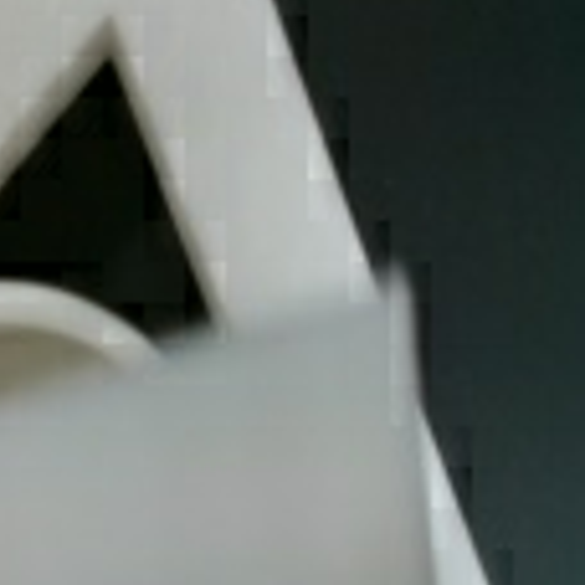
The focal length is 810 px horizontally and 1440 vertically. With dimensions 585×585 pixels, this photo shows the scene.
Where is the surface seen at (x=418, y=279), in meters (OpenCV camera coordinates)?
(0.024, -0.001, 0.158)

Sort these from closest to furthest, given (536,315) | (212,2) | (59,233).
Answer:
(212,2)
(59,233)
(536,315)

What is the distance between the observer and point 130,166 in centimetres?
14.5

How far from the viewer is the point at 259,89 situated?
0.120 metres

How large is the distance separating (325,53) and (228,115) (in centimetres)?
3.9

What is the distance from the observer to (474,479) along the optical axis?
0.162 metres

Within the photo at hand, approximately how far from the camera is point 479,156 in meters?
0.161

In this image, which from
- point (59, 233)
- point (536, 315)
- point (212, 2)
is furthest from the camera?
point (536, 315)

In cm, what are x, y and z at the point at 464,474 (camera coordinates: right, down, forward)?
(3.3, 2.0, 16.1)

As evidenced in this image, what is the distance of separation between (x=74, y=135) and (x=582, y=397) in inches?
4.01

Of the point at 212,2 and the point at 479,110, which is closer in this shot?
the point at 212,2

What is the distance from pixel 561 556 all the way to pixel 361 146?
61 millimetres

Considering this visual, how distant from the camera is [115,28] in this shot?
116mm

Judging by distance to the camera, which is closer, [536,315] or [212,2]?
[212,2]

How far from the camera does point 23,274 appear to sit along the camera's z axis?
5.54 inches

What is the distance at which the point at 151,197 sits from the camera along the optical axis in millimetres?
146

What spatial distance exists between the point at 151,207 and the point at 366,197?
0.041 metres

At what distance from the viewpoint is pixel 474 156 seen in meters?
0.160

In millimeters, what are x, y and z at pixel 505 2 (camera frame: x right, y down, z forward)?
(40, -30, 161)

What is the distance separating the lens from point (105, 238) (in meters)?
0.144
